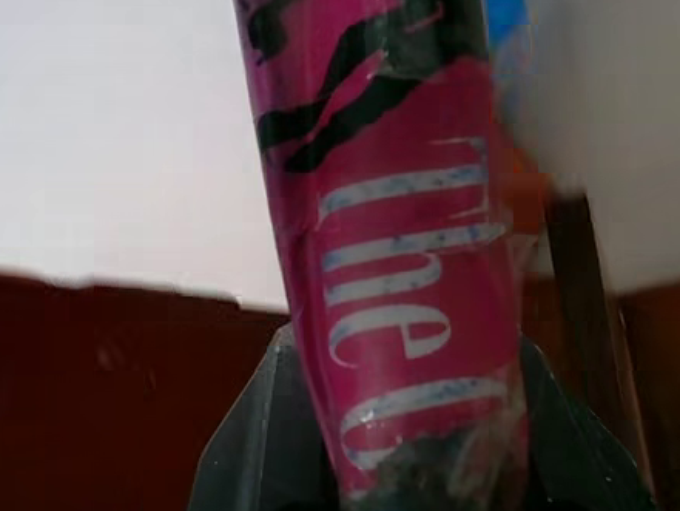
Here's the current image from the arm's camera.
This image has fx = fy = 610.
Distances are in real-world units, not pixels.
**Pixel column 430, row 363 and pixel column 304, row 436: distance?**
distance from pixel column 430, row 363 to pixel column 304, row 436 is roughly 1.8 cm

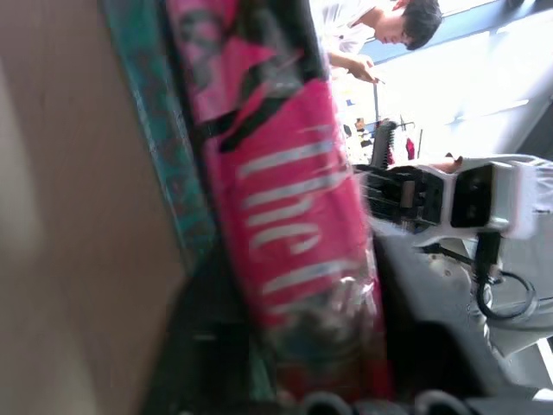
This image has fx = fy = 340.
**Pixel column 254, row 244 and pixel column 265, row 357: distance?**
distance from pixel column 254, row 244 to pixel column 265, row 357 is roughly 2.3 cm

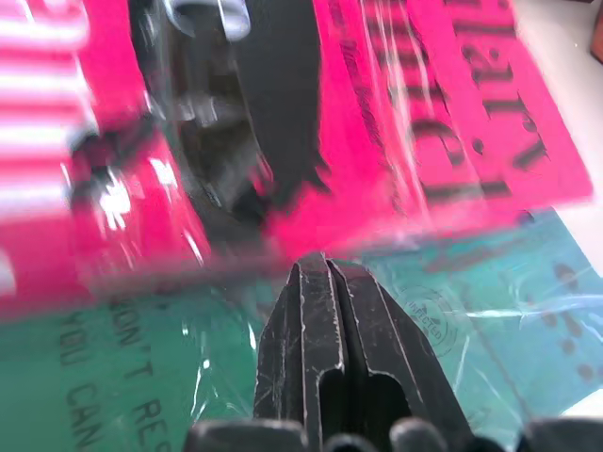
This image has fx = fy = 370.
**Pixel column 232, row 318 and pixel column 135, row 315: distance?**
distance from pixel column 232, row 318 to pixel column 135, row 315 is roughly 2.8 cm

